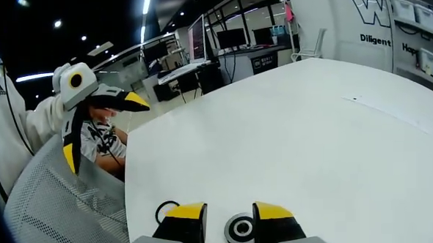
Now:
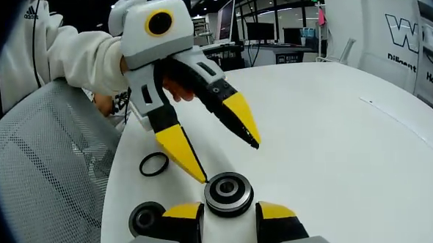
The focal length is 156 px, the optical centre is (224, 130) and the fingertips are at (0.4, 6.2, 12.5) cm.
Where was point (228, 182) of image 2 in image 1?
[244, 223]
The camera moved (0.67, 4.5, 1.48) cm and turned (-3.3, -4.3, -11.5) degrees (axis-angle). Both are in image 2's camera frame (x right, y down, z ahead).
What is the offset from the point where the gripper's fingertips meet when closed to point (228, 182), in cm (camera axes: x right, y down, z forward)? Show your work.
Match in image 1: (244, 223)
Lens distortion: too large to triangulate
Depth ≈ 13.3 cm
Right of the camera ≈ 0.3 cm
Down from the camera ≈ 4.6 cm
From the fingertips = (right, down, depth) − fingertips = (0.3, 4.6, 13.3) − (0.4, 6.2, 12.5) = (-0.1, -1.6, 0.8) cm
Would closing now pinch that exact spot? maybe
